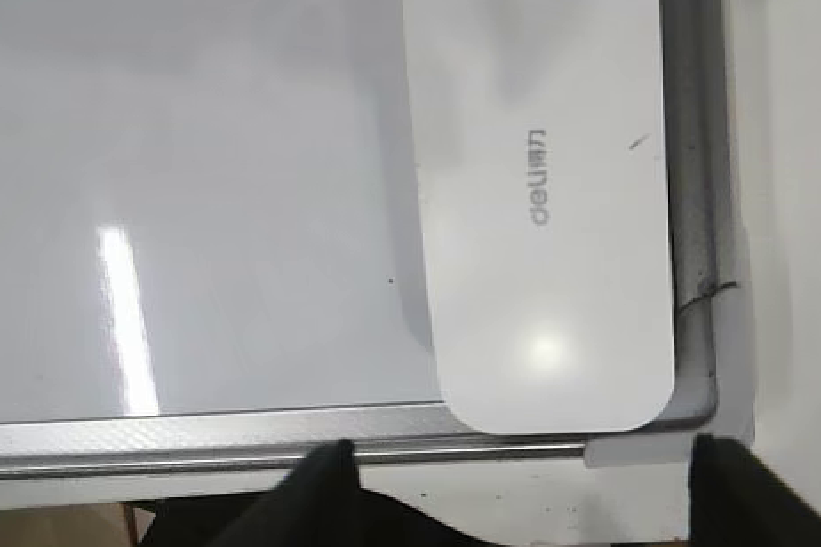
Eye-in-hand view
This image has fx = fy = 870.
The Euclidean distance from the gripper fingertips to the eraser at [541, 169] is 10.6 centimetres.
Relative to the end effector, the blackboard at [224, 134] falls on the left.
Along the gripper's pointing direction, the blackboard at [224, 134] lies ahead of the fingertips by 15.2 centimetres.
